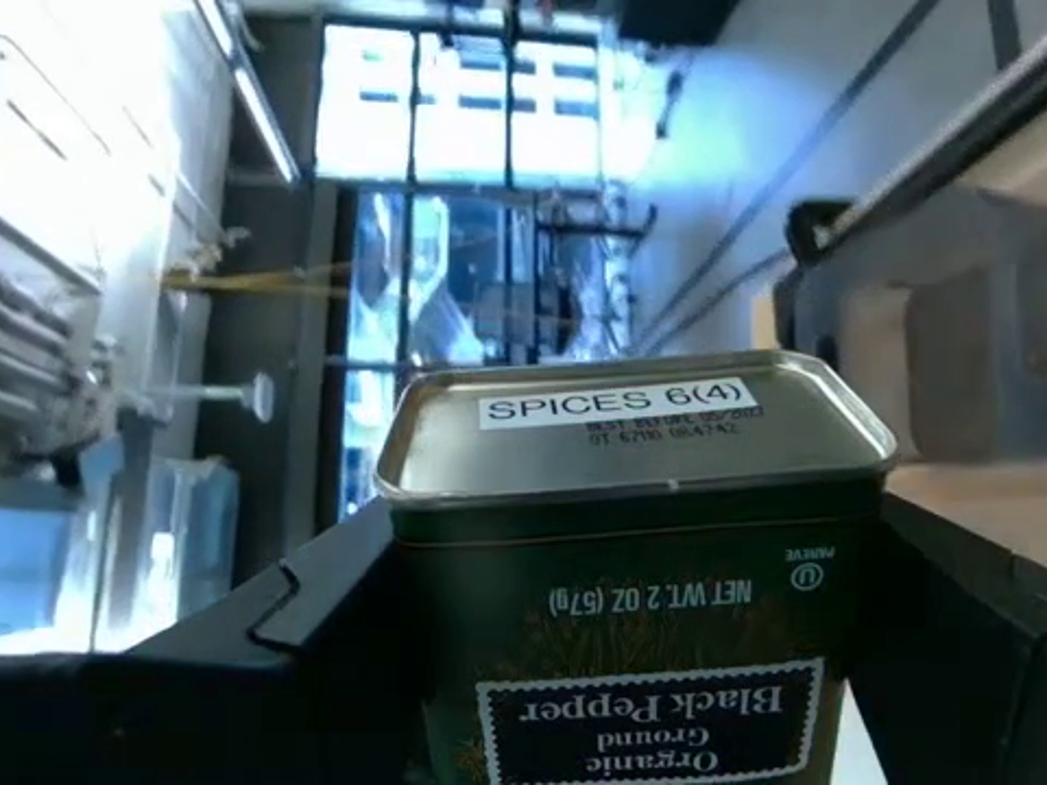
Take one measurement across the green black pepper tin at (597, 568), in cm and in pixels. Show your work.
Actual size ≈ 5.0 cm
Edge pixels: (411, 568), (858, 568)
Apparent size = 858 − 411 = 447 px
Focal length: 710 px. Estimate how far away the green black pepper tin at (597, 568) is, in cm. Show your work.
Depth = focal length × actual size / apparent size = 710 × 5.0 / 447 = 7.9 cm
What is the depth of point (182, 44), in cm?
414.7
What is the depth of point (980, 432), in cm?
43.6
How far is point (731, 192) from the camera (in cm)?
321.3
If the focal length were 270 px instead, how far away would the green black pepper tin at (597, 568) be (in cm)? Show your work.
Depth = focal length × actual size / apparent size = 270 × 5.0 / 447 = 3.0 cm
